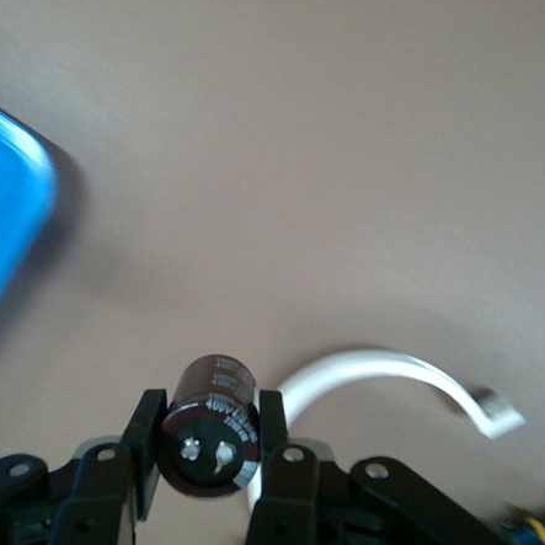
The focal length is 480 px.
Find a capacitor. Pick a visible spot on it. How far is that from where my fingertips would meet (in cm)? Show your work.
Where the fingertips would meet: at (211, 435), depth ≈ 16.4 cm
Capacitor: at (208, 441), depth ≈ 13.5 cm
Ahead = object depth - fingertip depth = 13.5 - 16.4 = -2.9 cm
Right of the fingertips ≈ 0.1 cm
Down from the fingertips ≈ -0.9 cm
Distance = sqrt(ahead^2 + right^2 + down^2) = sqrt((-2.9)^2 + 0.1^2 + (-0.9)^2) = 3.0 cm
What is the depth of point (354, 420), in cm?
31.9
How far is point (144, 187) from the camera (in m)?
0.311
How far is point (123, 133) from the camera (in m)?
0.309
